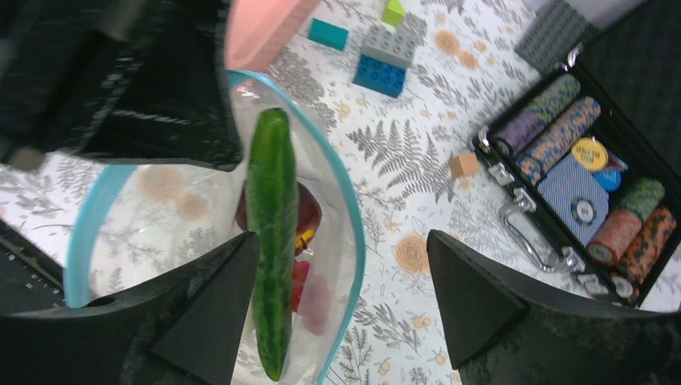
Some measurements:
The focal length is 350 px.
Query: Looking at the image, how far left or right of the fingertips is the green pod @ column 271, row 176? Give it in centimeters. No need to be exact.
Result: Looks like 4 centimeters to the left.
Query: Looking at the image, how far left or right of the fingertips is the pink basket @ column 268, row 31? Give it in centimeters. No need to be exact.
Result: Looks like 8 centimeters to the left.
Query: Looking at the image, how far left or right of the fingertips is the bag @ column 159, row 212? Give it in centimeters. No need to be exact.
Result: Looks like 19 centimeters to the left.
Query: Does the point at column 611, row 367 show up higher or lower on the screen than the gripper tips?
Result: The point at column 611, row 367 is lower in the photo.
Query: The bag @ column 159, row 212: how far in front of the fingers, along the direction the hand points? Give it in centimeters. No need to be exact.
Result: The bag @ column 159, row 212 is 13 centimeters ahead.
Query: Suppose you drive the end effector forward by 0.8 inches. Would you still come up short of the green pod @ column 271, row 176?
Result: yes
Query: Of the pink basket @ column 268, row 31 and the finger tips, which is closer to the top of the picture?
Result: The pink basket @ column 268, row 31 is closer to the top edge than the finger tips.
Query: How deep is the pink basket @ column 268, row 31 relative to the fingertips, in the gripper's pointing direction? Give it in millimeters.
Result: 286 millimeters along the approach axis.
